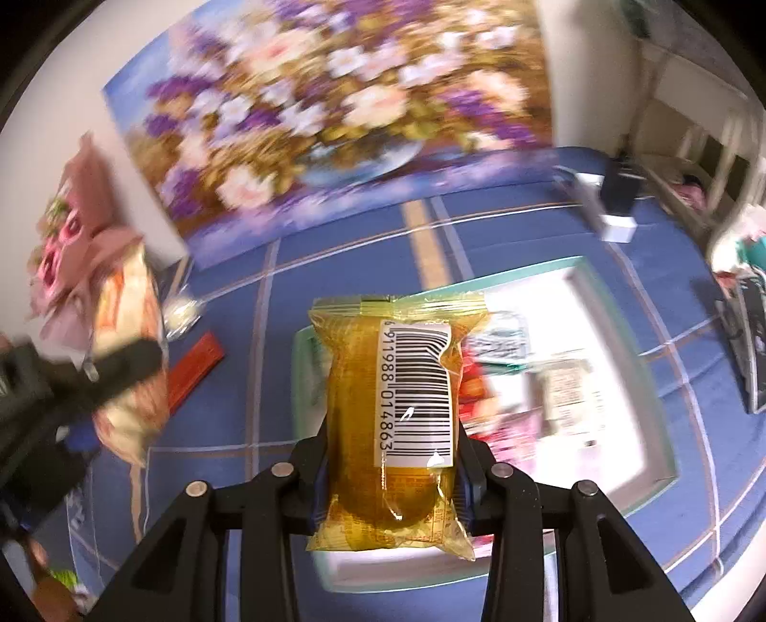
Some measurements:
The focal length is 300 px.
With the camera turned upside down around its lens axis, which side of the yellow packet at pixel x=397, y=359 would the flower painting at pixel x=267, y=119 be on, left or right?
Right.
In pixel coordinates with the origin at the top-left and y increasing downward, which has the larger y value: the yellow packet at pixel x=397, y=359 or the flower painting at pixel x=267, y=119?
The yellow packet.
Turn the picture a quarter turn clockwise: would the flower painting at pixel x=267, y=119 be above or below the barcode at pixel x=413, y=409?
Above.
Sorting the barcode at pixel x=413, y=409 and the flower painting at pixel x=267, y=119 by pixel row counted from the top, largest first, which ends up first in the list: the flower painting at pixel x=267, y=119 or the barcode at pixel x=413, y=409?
The barcode.
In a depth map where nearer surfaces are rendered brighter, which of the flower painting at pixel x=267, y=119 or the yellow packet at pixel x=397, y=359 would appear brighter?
The yellow packet.
